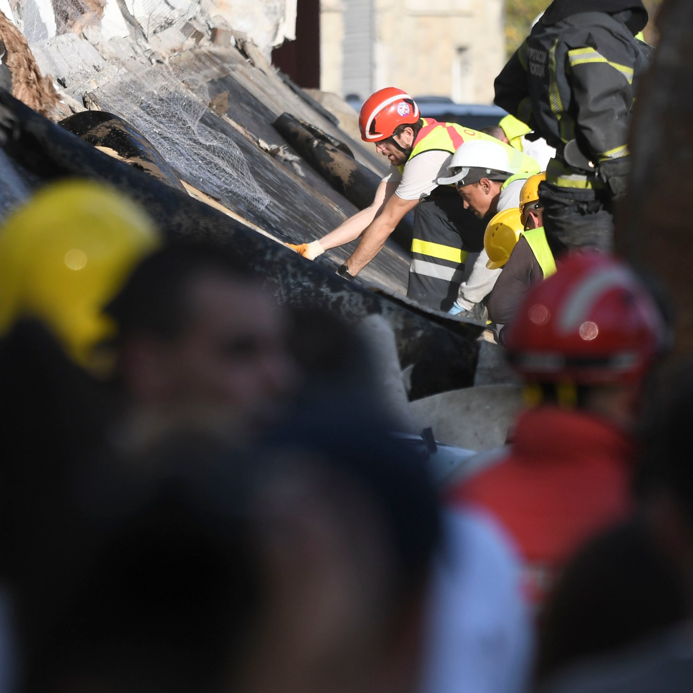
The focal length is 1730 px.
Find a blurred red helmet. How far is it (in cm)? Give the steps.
Pixel: (587, 324)
Opposite edges: (507, 343), (657, 310)
Size in pixels = √((657 - 507)² + (343 - 310)²) = 154 px
Real size ≈ 23.8 cm
Depth = focal length · real size / size in pixels = 1730 · 23.8 / 154 = 267.4 cm
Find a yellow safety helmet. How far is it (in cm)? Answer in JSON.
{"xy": [65, 263], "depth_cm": 259.6}
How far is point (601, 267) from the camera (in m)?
2.737
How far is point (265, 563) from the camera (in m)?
2.059
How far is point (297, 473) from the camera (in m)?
2.076
